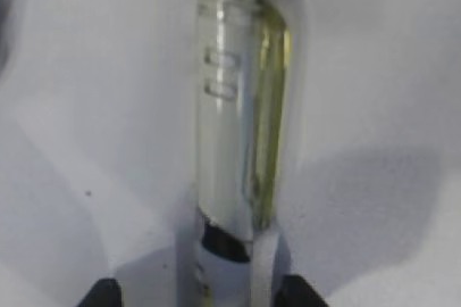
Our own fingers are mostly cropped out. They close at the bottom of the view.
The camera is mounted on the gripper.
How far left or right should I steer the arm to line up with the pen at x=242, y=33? 0.8cm right
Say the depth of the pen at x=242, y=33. 9.1cm
